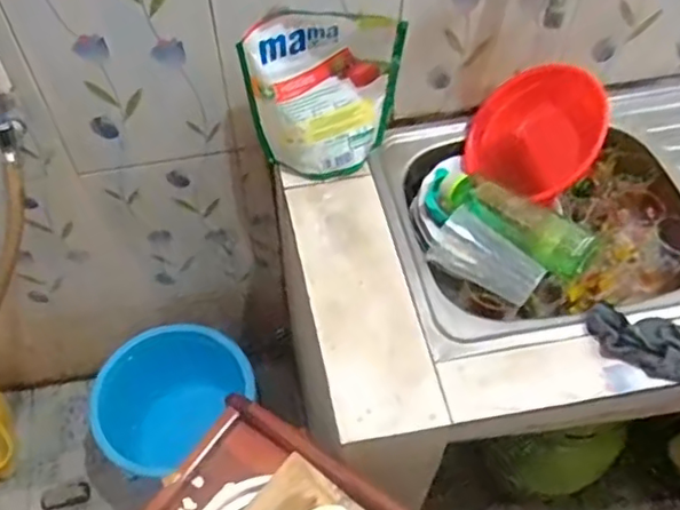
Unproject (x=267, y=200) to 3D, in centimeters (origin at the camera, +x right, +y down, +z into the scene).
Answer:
(-12.9, -9.5, 118.7)

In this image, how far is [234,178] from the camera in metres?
1.104

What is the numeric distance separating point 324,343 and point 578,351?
1.011ft

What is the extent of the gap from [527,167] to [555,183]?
5.4 cm

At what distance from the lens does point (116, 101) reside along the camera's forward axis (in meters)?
0.923

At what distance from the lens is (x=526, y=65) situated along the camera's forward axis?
104.3 cm

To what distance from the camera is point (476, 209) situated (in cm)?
97.5

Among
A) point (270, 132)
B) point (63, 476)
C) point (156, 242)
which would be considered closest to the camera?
point (270, 132)

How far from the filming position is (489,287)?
0.926m

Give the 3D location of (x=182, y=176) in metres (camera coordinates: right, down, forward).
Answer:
(-0.256, -0.127, 1.085)

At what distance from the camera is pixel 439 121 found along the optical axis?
107.5 centimetres

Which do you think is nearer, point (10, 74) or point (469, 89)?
point (10, 74)

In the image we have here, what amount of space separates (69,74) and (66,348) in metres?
0.686

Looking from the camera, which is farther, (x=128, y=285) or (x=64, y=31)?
(x=128, y=285)

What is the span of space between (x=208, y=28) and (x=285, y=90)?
126 mm

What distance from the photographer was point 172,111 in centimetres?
95.6

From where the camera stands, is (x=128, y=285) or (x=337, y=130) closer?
(x=337, y=130)

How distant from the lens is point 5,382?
1472 millimetres

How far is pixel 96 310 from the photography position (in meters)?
1.308

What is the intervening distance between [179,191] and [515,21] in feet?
1.870

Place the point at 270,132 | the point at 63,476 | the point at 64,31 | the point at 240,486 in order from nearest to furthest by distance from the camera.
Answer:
1. the point at 240,486
2. the point at 64,31
3. the point at 270,132
4. the point at 63,476

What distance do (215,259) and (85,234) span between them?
23.8cm

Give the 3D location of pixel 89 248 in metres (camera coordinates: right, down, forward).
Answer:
(-0.455, -0.012, 1.191)
